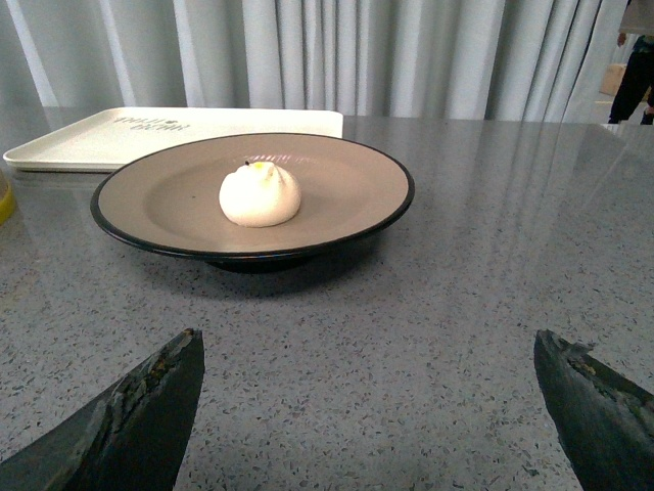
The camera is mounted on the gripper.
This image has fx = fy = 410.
- Give the distance from the end effector fingertips to the plate at (157, 205).
- roughly 24.8 cm
